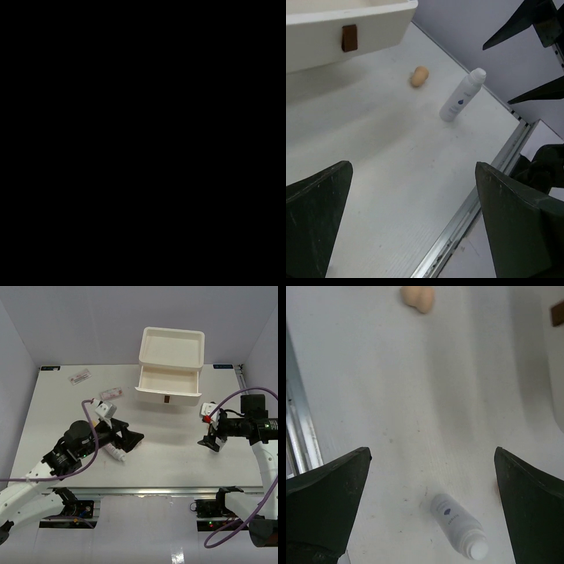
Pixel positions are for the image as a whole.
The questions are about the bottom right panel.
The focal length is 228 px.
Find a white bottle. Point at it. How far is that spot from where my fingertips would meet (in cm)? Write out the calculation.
Where the fingertips would meet: pixel (431, 453), depth ≈ 14.9 cm
White bottle: pixel (458, 526), depth ≈ 26.3 cm
Forward = object depth − fingertip depth = 26.3 − 14.9 = 11.4 cm
Right of the fingertips ≈ 2.6 cm
Down from the fingertips ≈ 9.8 cm
Total distance = √(forward² + right² + down²) = √(11.4² + 2.6² + 9.8²) = 15.3 cm
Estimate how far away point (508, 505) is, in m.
0.123
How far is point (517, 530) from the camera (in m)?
0.108
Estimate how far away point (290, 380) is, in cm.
33.8
